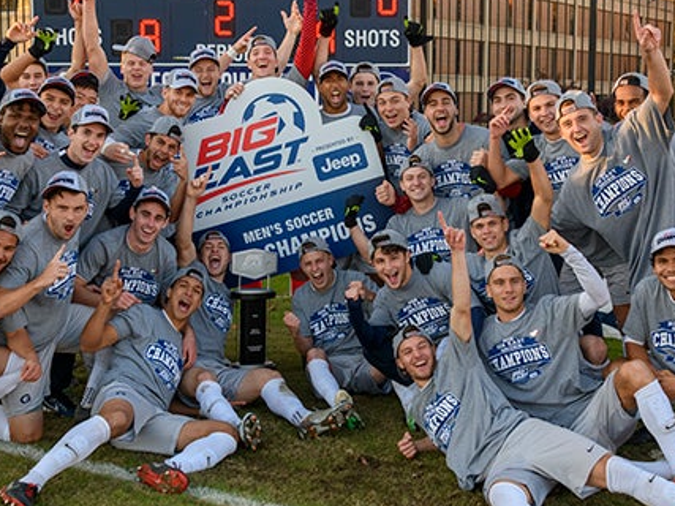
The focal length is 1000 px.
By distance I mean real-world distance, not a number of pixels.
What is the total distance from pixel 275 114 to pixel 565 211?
7.31ft

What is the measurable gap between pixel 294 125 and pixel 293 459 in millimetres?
2588

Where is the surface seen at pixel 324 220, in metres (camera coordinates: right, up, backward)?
(-0.09, 0.23, -6.89)

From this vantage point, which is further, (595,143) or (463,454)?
(595,143)

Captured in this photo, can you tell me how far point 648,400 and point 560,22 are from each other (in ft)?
119

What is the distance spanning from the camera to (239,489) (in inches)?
193

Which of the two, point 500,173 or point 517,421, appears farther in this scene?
point 500,173

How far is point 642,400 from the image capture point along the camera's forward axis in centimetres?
469

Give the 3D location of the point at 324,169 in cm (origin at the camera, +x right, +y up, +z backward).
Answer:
(-9, 58, -694)

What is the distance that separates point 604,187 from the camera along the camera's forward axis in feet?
18.7

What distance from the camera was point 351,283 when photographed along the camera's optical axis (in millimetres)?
6245

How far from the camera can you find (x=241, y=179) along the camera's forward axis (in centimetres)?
696

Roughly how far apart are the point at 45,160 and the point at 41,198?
0.88 ft

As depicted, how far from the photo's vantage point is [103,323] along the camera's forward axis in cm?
561

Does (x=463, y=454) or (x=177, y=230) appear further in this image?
(x=177, y=230)

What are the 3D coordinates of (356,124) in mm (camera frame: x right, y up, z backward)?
(132, 896, -6907)

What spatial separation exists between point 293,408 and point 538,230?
1.81 meters

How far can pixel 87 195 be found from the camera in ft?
18.8

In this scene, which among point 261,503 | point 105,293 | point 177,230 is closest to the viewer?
point 261,503

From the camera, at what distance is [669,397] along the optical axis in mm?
5066

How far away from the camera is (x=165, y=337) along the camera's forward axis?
5761 millimetres

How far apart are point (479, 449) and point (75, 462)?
1.94m

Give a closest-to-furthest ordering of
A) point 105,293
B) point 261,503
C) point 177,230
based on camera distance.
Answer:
point 261,503 < point 105,293 < point 177,230
